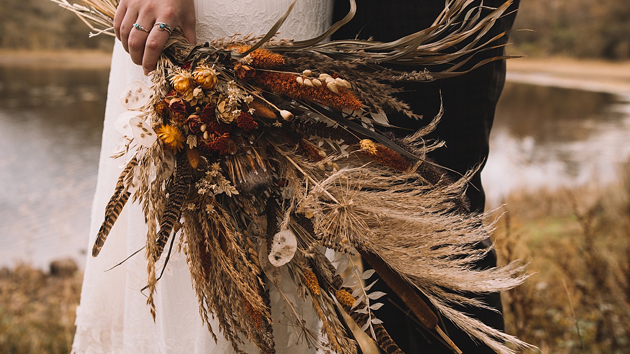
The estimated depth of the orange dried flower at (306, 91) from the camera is 708 millimetres.
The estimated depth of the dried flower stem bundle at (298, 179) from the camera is 721 millimetres.
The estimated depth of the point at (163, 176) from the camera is 717 millimetres.
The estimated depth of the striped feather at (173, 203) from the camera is 709 millimetres.
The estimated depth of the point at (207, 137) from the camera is 707 millimetres.
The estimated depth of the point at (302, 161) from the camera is 730 millimetres.
